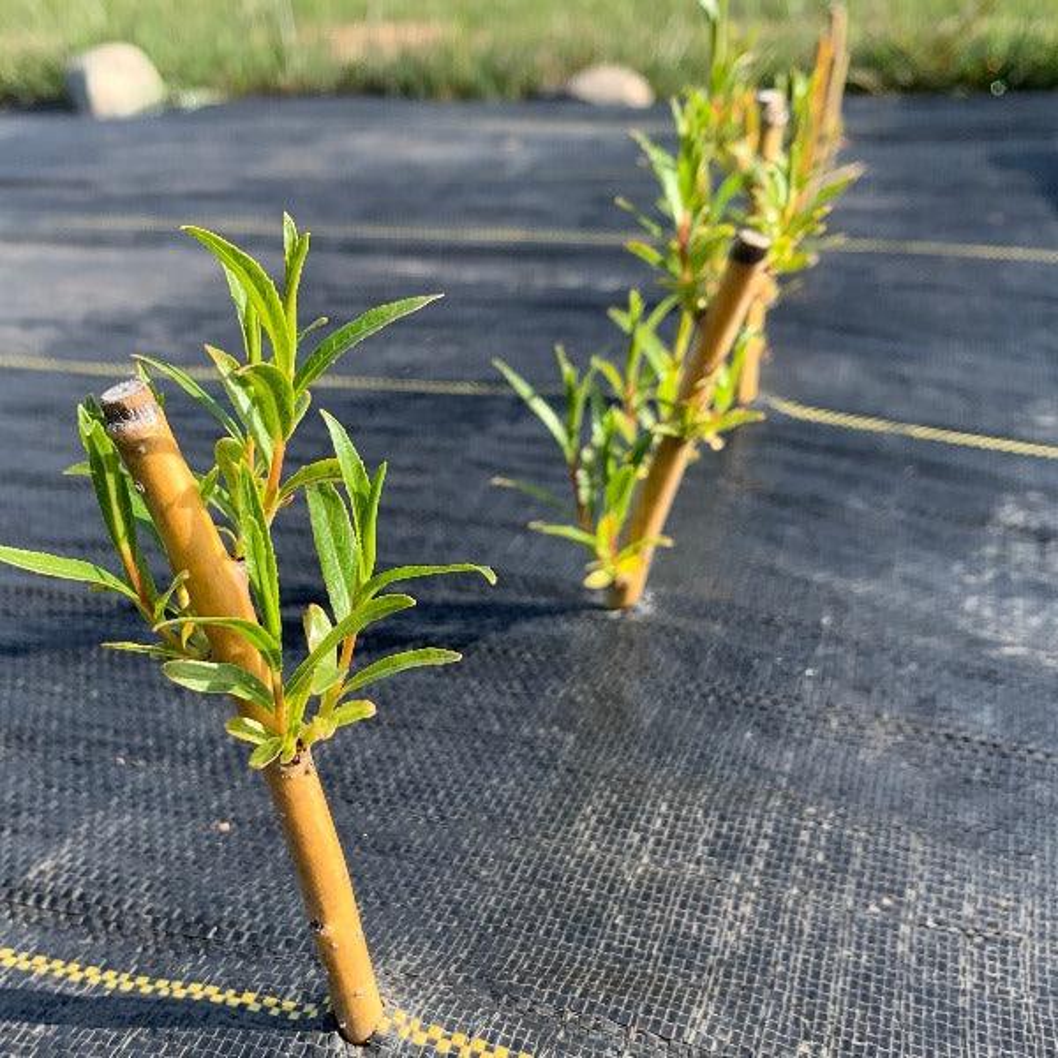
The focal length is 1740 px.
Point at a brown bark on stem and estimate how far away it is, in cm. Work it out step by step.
Pixel: (297, 776)
Endpoints: (133, 379), (376, 1025)
Apparent span = sqrt((376 - 133)**2 + (1025 - 379)**2) = 690 px
Physical span ~ 18.3 cm
Distance = focal length * physical span / apparent span = 1740 * 18.3 / 690 = 46.1 cm
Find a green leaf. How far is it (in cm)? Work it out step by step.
Pixel: (113, 494)
Endpoints: (83, 406), (149, 596)
Apparent span = sqrt((149 - 83)**2 + (596 - 406)**2) = 201 px
Physical span ~ 5.2 cm
Distance = focal length * physical span / apparent span = 1740 * 5.2 / 201 = 45.0 cm
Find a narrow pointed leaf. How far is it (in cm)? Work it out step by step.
Pixel: (260, 554)
Endpoints: (242, 468), (277, 642)
Apparent span = sqrt((277 - 242)**2 + (642 - 468)**2) = 177 px
Physical span ~ 4.6 cm
Distance = focal length * physical span / apparent span = 1740 * 4.6 / 177 = 45.2 cm
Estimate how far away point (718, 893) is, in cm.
59.6
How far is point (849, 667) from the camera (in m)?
0.707
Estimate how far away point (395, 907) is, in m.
0.592
